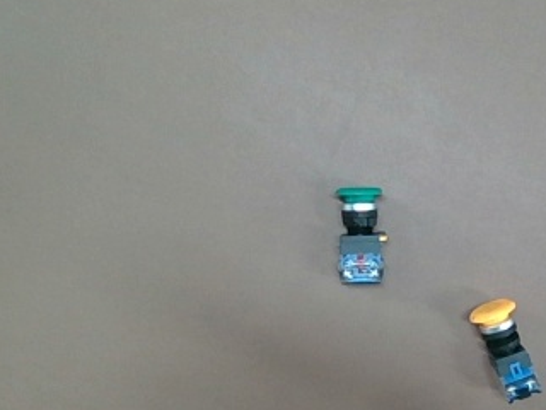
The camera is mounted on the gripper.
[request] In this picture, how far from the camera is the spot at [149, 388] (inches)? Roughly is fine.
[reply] approximately 23 inches
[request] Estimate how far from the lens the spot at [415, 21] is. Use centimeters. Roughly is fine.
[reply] approximately 55 centimeters
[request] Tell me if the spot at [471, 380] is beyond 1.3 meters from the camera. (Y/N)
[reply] N
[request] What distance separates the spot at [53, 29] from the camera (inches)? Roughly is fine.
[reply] approximately 24 inches
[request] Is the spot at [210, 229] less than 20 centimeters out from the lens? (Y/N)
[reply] N
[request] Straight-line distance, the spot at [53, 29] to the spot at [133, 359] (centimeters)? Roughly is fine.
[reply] approximately 29 centimeters
